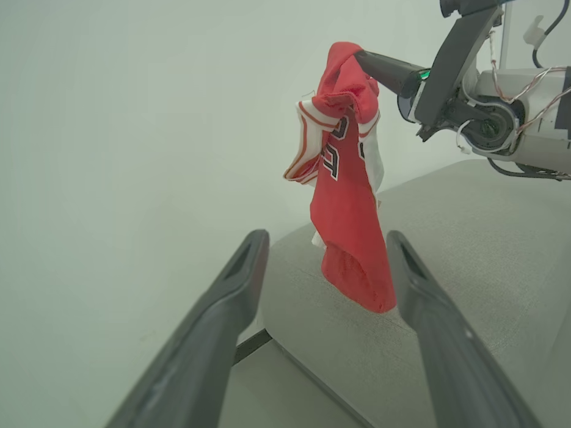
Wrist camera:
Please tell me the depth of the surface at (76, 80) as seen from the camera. approximately 46.4 centimeters
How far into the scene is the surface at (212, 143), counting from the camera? approximately 61.9 centimeters
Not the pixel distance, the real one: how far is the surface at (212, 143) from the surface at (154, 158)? approximately 11.1 centimeters
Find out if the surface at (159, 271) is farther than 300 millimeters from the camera yes
